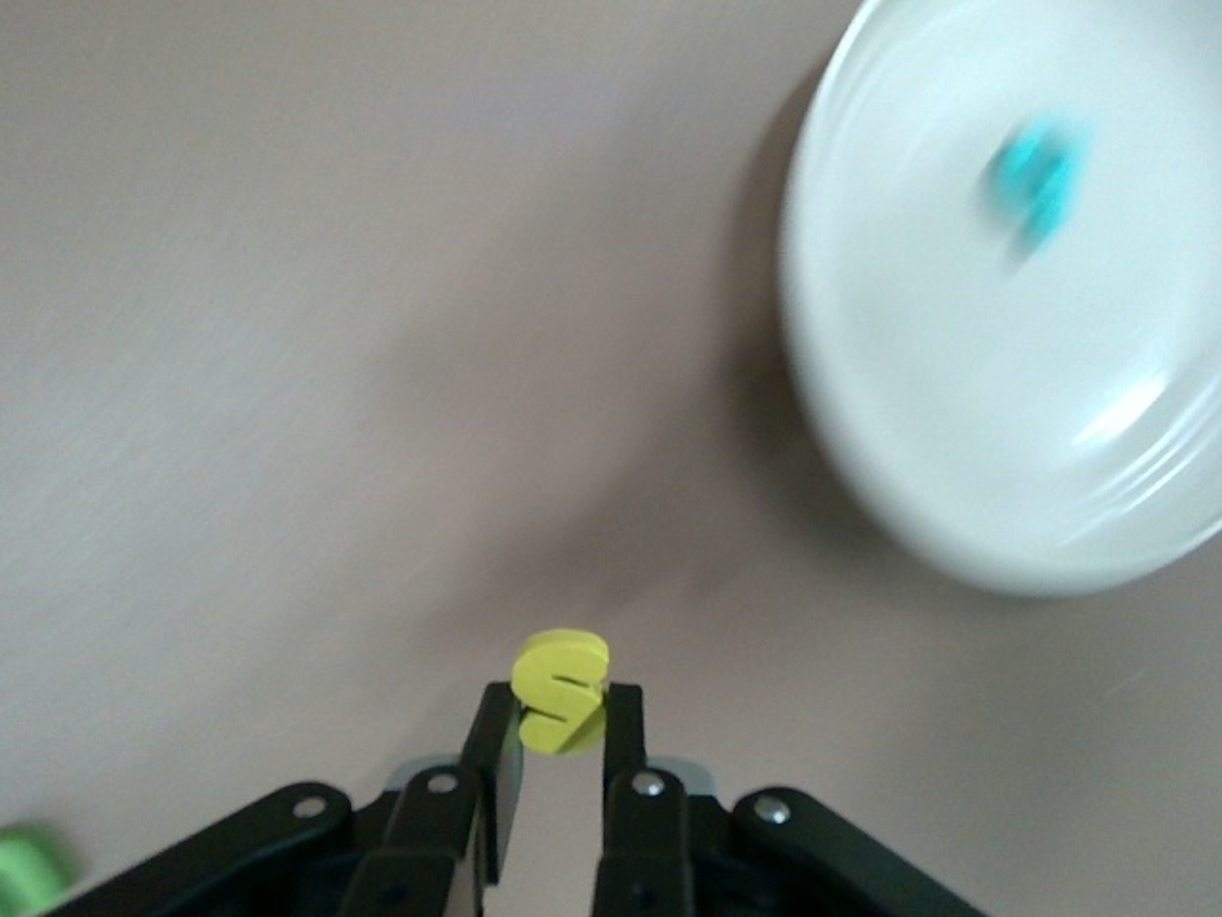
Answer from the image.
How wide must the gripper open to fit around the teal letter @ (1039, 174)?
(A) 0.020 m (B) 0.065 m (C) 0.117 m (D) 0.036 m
D
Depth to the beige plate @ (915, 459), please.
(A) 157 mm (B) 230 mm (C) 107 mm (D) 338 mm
B
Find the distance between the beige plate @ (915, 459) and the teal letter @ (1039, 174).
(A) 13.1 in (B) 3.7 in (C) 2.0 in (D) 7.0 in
B
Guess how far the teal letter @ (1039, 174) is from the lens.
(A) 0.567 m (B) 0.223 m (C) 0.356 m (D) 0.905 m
B
